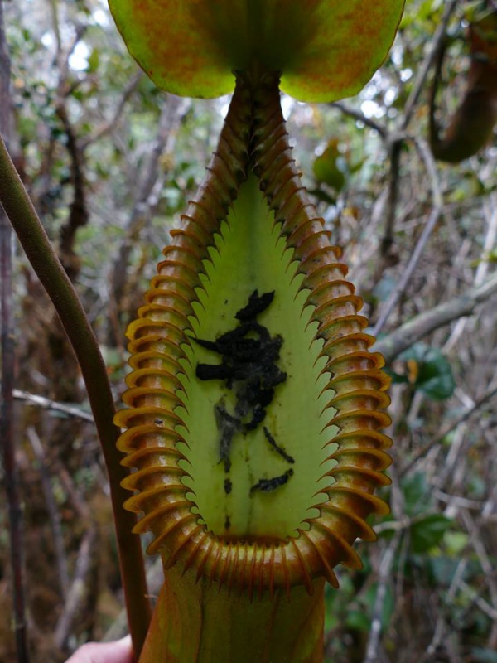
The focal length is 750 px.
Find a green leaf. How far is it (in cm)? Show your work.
Location: (431, 371)
Endpoints: (412, 346), (448, 397)
Apparent span = sqrt((448 - 412)**2 + (397 - 346)**2) = 62 px
Physical span ~ 4.0 cm
Distance from the camera = focal length * physical span / apparent span = 750 * 4.0 / 62 = 48.4 cm
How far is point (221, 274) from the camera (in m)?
0.279
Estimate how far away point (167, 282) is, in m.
0.251
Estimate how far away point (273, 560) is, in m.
0.224
